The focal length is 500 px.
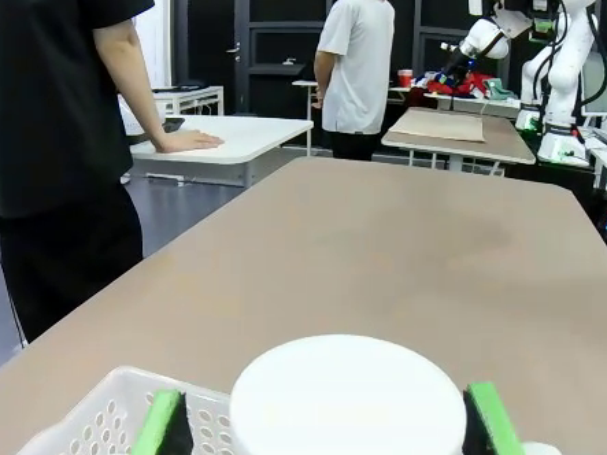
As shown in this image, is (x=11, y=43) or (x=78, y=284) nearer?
(x=11, y=43)

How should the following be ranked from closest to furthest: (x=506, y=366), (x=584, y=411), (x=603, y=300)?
(x=584, y=411), (x=506, y=366), (x=603, y=300)

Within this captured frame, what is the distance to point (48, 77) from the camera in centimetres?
85.3

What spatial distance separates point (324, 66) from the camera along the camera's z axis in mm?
2245

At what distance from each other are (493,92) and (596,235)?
11.930 ft

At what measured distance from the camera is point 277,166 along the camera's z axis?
4463 mm

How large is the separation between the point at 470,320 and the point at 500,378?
9.6cm

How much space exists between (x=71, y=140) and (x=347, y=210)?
22.97 inches

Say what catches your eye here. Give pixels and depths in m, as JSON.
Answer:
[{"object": "white cap", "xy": [347, 426], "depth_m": 0.098}]

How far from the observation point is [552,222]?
73.1 centimetres

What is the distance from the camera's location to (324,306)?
485 millimetres

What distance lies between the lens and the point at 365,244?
0.632 metres

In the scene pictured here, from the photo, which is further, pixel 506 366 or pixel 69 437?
pixel 506 366

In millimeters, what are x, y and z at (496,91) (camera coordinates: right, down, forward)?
(1644, -1195, 3946)

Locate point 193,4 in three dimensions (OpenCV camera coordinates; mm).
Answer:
(-1232, -2485, 5073)

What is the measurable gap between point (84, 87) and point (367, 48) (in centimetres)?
157.5

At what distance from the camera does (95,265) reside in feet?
3.501

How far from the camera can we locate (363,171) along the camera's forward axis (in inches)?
38.66
